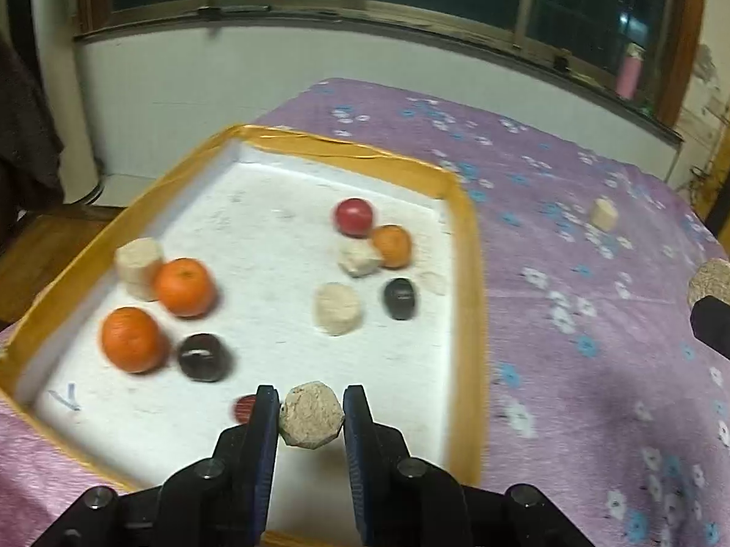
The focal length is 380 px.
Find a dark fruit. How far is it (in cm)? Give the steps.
Pixel: (400, 295)
Opposite edges: (398, 277), (401, 319)
Apparent span = √((401 - 398)² + (319 - 277)²) = 42 px
True span ≈ 2.6 cm
Depth = focal length · true span / apparent span = 380 · 2.6 / 42 = 23.5 cm
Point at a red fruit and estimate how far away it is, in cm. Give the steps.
Pixel: (352, 215)
Opposite edges: (334, 217), (372, 217)
Apparent span = 372 - 334 = 38 px
True span ≈ 2.9 cm
Depth = focal length · true span / apparent span = 380 · 2.9 / 38 = 29.0 cm
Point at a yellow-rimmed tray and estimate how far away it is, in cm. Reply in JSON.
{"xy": [247, 204], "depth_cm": 30.2}
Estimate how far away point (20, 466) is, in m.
0.136
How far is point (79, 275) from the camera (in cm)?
18.8
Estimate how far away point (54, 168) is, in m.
0.740
